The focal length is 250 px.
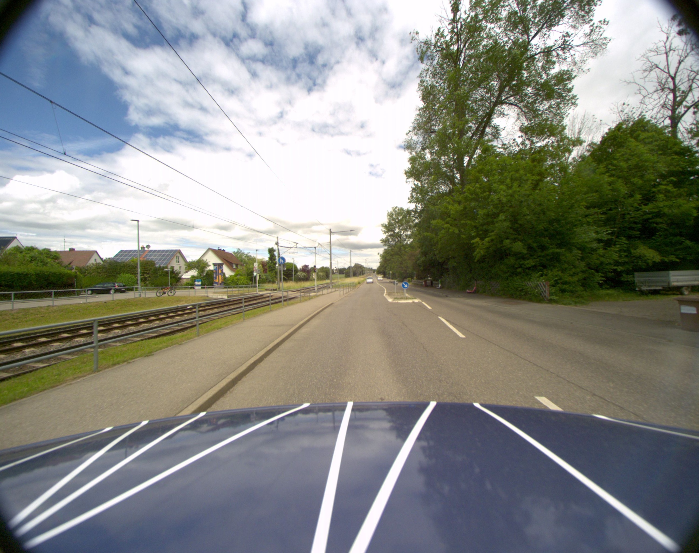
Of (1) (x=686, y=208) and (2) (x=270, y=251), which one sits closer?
(1) (x=686, y=208)

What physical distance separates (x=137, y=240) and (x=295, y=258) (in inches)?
1409

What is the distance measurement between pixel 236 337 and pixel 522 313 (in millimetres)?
11708

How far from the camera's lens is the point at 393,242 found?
60.4 m

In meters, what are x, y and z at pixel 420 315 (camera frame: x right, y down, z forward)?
(2.82, 1.47, 9.97)

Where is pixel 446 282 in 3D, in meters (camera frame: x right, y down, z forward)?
(10.72, 0.35, 27.40)

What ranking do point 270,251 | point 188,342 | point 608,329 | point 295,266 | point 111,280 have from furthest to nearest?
point 295,266
point 270,251
point 111,280
point 608,329
point 188,342

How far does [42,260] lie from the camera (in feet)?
125

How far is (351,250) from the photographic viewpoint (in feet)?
228

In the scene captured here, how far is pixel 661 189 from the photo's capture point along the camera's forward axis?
15094 mm

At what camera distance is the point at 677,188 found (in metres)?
17.9

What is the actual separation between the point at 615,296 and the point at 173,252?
76.0 meters

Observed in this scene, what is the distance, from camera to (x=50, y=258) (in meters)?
38.8

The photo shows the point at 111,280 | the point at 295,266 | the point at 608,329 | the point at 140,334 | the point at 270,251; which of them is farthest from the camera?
the point at 295,266

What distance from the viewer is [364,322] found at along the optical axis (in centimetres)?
890

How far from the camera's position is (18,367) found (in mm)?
6512

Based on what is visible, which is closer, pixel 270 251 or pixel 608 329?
pixel 608 329

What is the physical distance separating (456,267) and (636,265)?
11760mm

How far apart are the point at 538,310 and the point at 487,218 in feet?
21.9

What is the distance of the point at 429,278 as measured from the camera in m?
38.7

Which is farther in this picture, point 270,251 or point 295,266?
point 295,266

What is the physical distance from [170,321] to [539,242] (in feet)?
69.0

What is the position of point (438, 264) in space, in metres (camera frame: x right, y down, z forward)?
(10.47, -1.79, 29.42)
